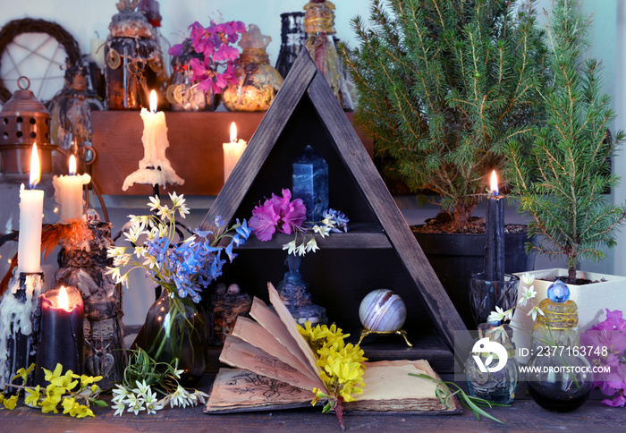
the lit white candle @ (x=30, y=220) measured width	2.5 centimeters.
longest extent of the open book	27.7 centimeters.
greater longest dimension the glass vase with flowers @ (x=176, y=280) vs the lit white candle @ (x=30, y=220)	The glass vase with flowers.
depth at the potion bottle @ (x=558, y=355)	84.6 centimeters.
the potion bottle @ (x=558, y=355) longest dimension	14.3 centimeters.
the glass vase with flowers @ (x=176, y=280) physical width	12.4 centimeters.
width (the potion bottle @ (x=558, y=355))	5.8 centimeters.
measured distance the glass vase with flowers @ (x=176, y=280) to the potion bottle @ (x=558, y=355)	43.6 centimeters.
